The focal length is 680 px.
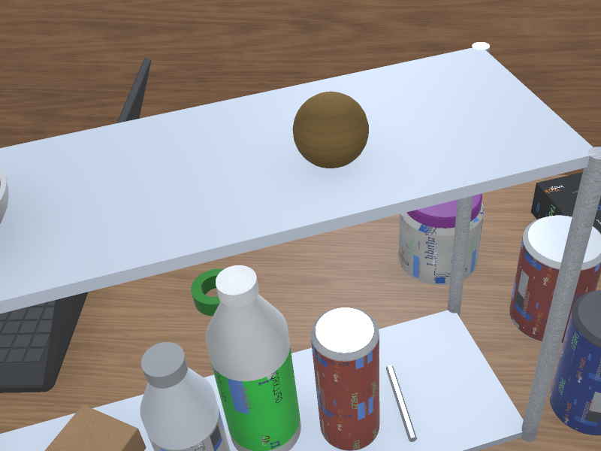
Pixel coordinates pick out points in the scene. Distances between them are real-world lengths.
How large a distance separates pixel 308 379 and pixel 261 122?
295 millimetres

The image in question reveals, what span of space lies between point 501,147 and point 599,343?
0.207 meters

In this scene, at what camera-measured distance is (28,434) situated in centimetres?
63.5

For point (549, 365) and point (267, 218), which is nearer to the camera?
point (267, 218)

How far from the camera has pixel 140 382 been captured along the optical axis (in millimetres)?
681

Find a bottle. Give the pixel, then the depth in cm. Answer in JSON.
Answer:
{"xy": [179, 404], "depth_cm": 47.7}

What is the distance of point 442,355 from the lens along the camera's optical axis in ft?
2.183

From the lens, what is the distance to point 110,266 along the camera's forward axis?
364mm

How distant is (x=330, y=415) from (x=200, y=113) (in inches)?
10.60

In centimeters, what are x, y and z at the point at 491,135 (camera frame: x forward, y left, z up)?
(42.7, -12.0, 5.6)

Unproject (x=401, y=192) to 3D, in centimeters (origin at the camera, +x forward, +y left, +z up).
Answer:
(39.2, -5.8, 1.9)

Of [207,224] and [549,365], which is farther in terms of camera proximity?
[549,365]

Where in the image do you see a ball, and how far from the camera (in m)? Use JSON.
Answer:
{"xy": [330, 130], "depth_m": 0.383}

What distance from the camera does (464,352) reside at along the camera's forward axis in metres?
0.667

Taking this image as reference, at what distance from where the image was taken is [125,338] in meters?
0.725

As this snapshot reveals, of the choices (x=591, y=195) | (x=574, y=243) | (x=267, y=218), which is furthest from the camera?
(x=574, y=243)

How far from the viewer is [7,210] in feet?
1.338

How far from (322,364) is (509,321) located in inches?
10.46

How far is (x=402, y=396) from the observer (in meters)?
0.628
